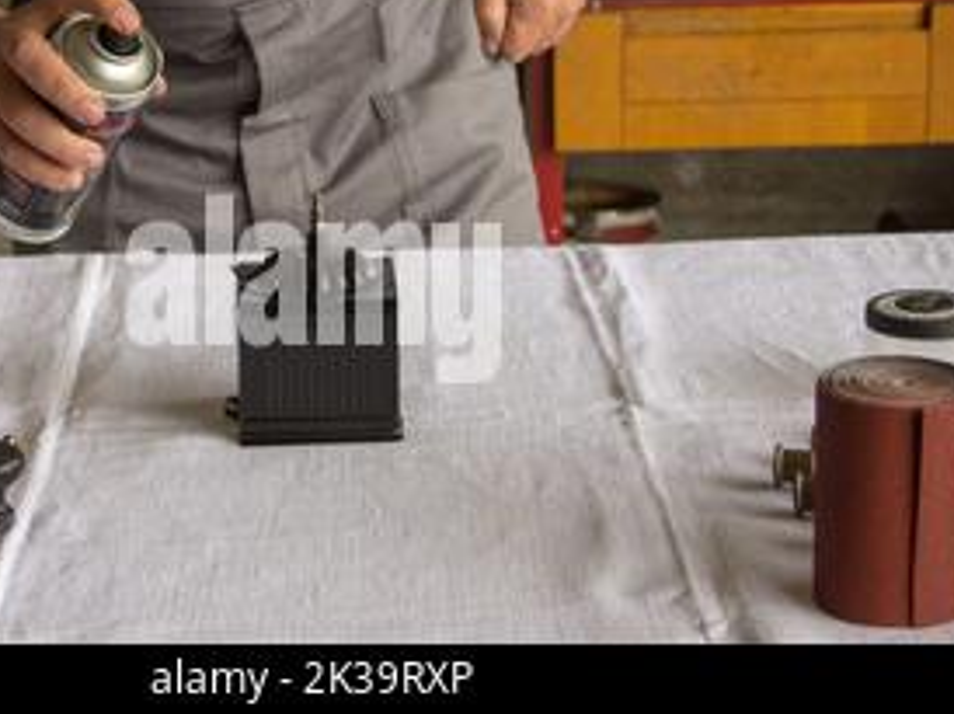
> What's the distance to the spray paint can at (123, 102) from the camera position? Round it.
Roughly 80 in from the viewpoint.
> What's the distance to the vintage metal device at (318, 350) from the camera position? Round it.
Roughly 85 in from the viewpoint.
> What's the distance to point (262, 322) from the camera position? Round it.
Roughly 85 in from the viewpoint.
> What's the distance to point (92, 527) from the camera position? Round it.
Roughly 81 in from the viewpoint.
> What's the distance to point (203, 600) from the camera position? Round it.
Roughly 77 in from the viewpoint.
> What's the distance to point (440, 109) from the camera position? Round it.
Roughly 110 in from the viewpoint.
